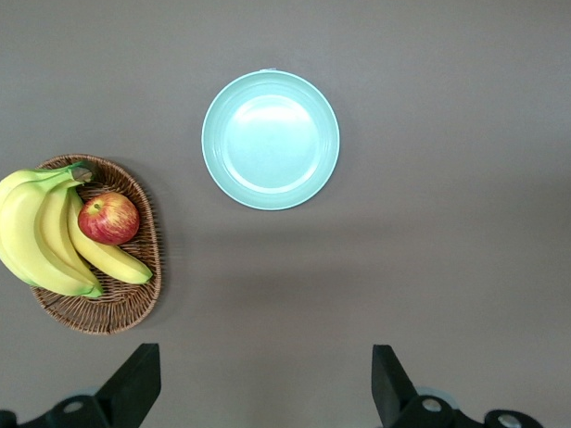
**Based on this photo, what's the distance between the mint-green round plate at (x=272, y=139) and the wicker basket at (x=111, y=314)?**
about 37.7 centimetres

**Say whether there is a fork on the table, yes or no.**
no

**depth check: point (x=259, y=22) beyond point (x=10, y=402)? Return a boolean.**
false

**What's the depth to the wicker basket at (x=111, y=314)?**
about 57.4 centimetres

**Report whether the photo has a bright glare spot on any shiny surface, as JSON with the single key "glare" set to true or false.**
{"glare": true}

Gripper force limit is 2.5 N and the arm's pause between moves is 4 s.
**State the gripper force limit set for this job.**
2.5 N

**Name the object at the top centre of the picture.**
a light turquoise round plate

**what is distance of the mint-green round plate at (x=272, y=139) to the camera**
about 53.2 centimetres

